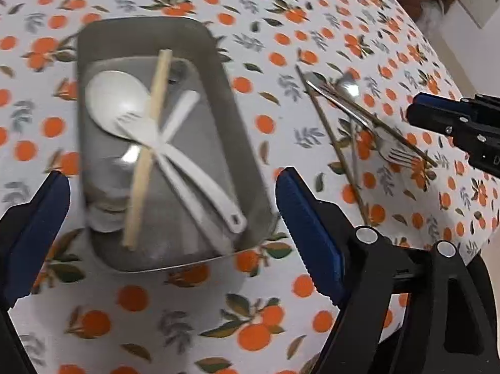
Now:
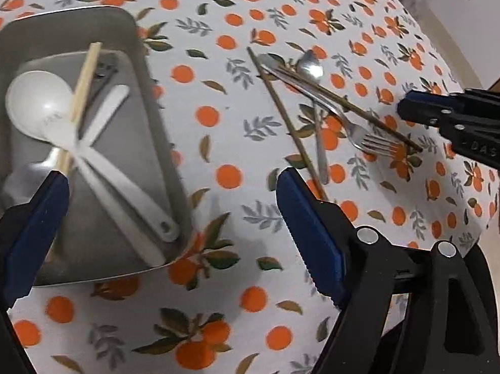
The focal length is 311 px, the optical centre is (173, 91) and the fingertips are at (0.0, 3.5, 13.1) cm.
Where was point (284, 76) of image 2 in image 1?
[326, 93]
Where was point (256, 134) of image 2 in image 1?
[305, 142]
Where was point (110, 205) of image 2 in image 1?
[188, 198]
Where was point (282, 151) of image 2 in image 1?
[326, 158]
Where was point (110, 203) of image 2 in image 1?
[188, 196]
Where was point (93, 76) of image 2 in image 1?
[167, 80]
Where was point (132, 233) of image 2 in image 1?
[206, 224]
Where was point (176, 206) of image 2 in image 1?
[245, 201]
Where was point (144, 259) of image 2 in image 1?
[216, 249]
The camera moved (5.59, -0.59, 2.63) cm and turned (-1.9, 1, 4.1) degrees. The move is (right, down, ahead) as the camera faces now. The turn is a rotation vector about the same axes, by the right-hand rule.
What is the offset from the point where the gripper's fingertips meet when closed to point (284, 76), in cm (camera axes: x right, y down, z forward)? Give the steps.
In image 1: (326, 93)
Lens distortion: too large to triangulate
Estimated depth ~ 30.5 cm
Right of the camera ~ 11.4 cm
Down from the camera ~ -1.6 cm
From the fingertips = (right, down, depth) - fingertips = (11.4, -1.6, 30.5) - (0.0, 3.5, 13.1) = (11.4, -5.1, 17.4) cm
Between the fingers? no
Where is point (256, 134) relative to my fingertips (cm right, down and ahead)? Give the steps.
In image 1: (305, 142)
Lens distortion: too large to triangulate
Estimated depth ~ 26.5 cm
Right of the camera = (x - centre x) * depth / focal length = (256 - 173) * 26.5 / 311 = 7.1 cm
Down from the camera = (y - centre y) * depth / focal length = (134 - 91) * 26.5 / 311 = 3.7 cm
From the fingertips = (right, down, depth) - fingertips = (7.1, 3.7, 26.5) - (0.0, 3.5, 13.1) = (7.1, 0.2, 13.4) cm
Between the fingers? no
